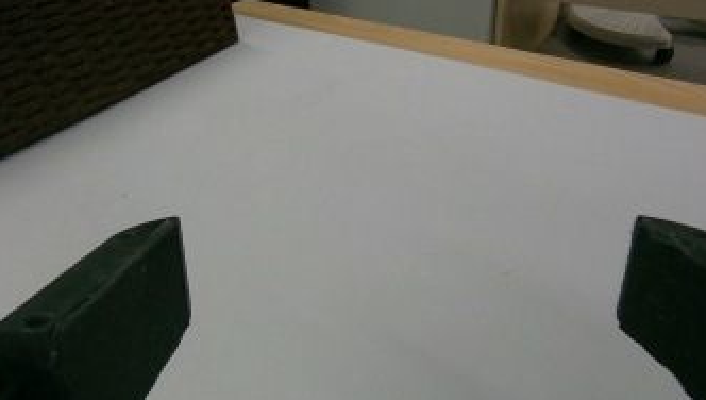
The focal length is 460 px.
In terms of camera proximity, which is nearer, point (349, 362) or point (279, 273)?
point (349, 362)

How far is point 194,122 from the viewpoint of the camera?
41.7 centimetres

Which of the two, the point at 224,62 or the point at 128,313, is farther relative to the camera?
the point at 224,62

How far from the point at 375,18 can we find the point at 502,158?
151.7cm

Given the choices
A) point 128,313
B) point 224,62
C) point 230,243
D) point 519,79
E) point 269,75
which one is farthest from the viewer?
point 224,62

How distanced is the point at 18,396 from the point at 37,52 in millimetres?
429

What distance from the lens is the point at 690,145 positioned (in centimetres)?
32.1

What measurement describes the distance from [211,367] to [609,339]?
0.633 ft

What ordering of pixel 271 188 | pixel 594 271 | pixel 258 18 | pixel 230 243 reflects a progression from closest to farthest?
pixel 594 271, pixel 230 243, pixel 271 188, pixel 258 18

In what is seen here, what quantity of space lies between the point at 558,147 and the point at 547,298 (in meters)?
0.141

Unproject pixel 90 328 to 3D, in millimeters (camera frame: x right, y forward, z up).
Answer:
(-36, 63, -17)

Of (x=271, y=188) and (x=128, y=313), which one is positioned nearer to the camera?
(x=128, y=313)

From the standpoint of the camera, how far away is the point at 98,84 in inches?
17.25

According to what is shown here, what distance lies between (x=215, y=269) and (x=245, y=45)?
346mm

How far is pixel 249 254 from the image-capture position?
0.934 feet

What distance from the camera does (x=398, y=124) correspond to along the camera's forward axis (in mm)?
380

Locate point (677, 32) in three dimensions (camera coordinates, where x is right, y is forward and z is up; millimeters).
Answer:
(1267, 1776, 653)

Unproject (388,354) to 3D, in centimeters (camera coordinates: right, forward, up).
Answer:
(1.7, 22.3, -7.5)

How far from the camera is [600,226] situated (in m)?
0.272

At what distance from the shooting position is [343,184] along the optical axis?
0.329 meters

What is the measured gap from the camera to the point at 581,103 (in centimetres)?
37.6

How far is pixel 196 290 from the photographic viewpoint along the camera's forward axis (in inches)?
10.51

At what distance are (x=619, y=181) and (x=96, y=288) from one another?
0.317 metres
